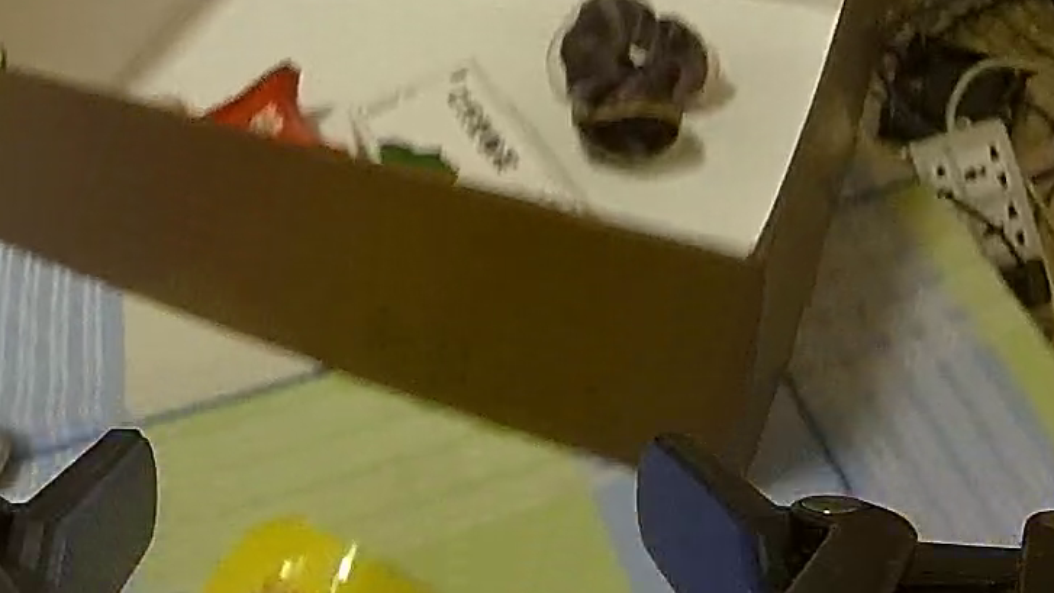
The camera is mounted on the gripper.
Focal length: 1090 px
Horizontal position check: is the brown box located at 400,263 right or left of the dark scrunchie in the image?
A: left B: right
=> A
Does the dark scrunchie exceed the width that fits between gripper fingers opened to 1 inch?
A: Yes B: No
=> A
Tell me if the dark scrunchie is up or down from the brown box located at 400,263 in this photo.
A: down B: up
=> B
